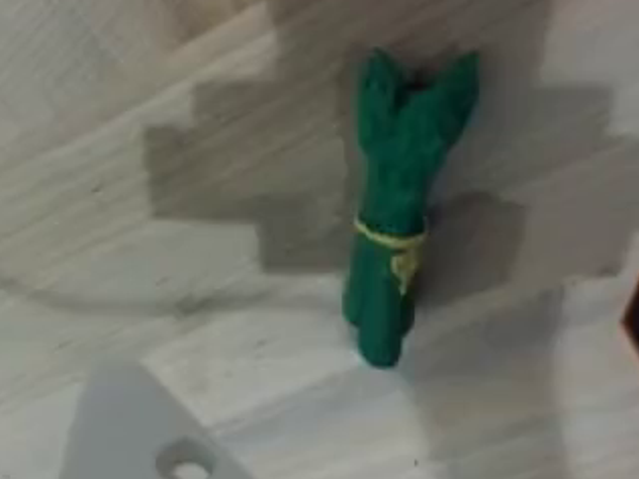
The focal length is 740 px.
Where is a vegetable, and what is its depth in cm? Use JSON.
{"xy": [401, 207], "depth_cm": 20.7}
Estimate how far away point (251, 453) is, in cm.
28.7
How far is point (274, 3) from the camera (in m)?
0.20
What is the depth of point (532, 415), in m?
0.28
